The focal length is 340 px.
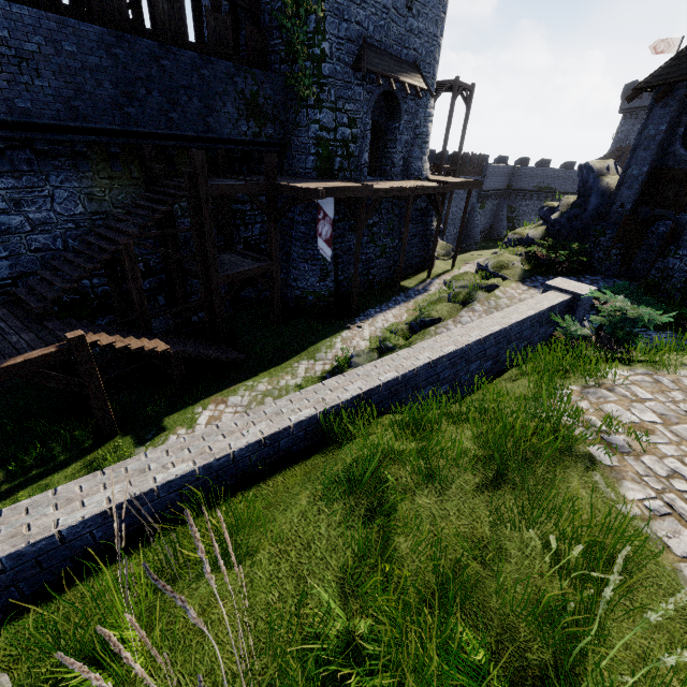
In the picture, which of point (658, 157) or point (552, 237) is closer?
point (658, 157)

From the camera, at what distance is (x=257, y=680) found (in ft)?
6.96

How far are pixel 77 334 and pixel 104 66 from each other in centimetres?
868

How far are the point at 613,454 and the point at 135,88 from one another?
51.1 feet

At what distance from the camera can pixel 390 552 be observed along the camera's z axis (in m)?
2.85

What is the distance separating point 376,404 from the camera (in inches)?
201

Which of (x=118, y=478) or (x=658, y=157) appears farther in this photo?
(x=658, y=157)

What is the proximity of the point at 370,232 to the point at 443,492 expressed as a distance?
18.2 m

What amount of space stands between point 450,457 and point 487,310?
11551 millimetres

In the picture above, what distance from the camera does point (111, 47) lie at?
10.4 metres

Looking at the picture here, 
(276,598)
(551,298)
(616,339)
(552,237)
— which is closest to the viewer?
(276,598)

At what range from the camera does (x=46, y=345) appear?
7895 millimetres

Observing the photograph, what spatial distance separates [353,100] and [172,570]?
747 inches

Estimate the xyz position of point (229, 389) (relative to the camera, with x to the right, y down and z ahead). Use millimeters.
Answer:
(-3843, 1534, 11547)

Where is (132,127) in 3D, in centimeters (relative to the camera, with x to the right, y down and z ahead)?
(-707, -725, 1152)

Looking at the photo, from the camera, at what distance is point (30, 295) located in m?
9.32

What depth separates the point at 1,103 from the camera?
903 centimetres

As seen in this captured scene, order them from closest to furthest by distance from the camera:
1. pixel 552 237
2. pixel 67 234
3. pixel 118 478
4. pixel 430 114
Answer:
pixel 118 478
pixel 67 234
pixel 552 237
pixel 430 114

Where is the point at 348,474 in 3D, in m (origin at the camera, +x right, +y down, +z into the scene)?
(0.05, 1.34, 3.50)

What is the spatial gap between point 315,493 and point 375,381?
6.61 ft

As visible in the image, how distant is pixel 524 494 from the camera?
11.2ft

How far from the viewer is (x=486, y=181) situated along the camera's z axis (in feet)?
126

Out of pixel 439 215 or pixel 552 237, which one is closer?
pixel 552 237
